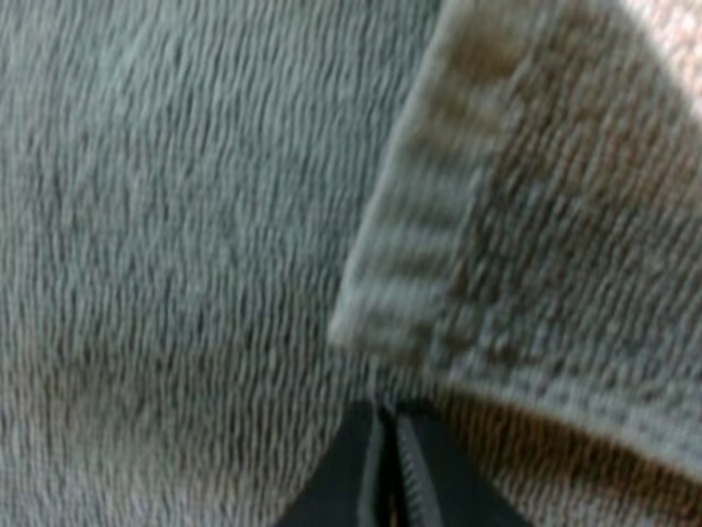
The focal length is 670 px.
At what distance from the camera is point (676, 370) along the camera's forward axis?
0.116 m

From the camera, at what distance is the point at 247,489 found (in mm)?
128

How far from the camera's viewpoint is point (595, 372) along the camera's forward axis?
117 mm

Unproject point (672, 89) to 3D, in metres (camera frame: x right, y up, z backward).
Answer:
(0.051, 0.030, -0.109)

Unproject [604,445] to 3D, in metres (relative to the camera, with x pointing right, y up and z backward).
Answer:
(0.044, -0.031, -0.120)

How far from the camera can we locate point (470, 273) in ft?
0.376

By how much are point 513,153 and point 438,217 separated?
16mm

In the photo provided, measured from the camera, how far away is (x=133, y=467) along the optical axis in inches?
5.14

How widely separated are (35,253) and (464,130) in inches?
3.20

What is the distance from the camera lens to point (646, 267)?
115mm

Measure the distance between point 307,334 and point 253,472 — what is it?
0.029m

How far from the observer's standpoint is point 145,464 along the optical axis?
0.130 meters

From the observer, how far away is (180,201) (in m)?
0.121

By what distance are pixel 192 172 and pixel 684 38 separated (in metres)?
0.083

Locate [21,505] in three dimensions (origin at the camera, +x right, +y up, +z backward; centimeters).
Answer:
(-6.7, -4.6, -13.3)

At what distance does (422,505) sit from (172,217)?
0.069 m

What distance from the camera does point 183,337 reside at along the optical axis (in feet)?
0.412

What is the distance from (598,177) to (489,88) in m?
0.023
